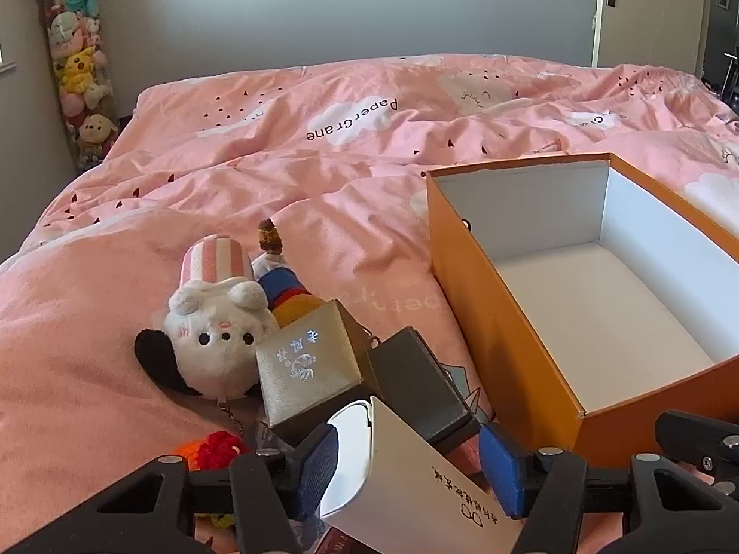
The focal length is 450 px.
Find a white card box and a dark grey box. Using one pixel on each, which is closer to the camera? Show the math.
White card box: pixel (418, 484), depth ~ 19.7 cm
Dark grey box: pixel (424, 388), depth ~ 24.9 cm
Compare the depths: 19.7 < 24.9
Closer to the camera: white card box
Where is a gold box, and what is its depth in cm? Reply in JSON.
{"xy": [311, 370], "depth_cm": 22.5}
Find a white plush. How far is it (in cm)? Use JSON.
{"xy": [221, 340], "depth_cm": 25.2}
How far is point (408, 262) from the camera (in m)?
0.45
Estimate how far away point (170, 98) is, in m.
0.89
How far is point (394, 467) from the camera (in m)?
0.19
